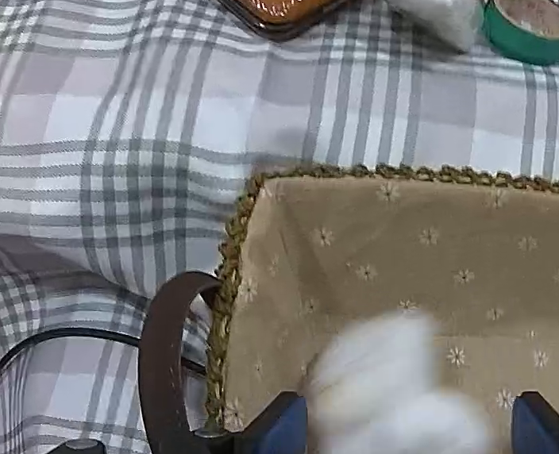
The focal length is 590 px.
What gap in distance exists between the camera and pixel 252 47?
0.858 feet

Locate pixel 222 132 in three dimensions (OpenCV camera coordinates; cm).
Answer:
(-2.4, -3.8, 24.1)

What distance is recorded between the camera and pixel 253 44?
0.263 meters

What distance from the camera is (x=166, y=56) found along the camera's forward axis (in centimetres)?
25.4

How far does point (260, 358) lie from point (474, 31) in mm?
175

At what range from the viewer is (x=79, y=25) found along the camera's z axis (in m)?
0.272

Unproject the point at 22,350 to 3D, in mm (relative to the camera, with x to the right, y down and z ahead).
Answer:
(-146, 64, 304)

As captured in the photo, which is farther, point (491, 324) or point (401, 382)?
point (491, 324)

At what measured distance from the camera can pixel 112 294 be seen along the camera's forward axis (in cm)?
28.5

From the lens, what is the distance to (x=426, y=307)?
0.276 metres

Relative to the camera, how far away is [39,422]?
0.268 metres

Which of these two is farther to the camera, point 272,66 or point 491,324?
point 491,324

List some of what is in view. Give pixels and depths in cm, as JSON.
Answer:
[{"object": "blurred white fluffy wad", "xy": [401, 425], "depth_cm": 23.7}, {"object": "fabric-lined woven basket", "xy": [488, 259], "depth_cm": 25.5}, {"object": "grey-and-white checked cloth", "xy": [52, 68], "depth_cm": 26.1}]

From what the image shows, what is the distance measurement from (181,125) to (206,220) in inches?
1.59

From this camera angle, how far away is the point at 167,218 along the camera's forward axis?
248mm

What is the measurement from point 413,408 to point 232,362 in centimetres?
9.1

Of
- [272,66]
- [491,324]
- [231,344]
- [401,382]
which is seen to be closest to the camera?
[231,344]

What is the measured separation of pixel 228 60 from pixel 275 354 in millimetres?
127
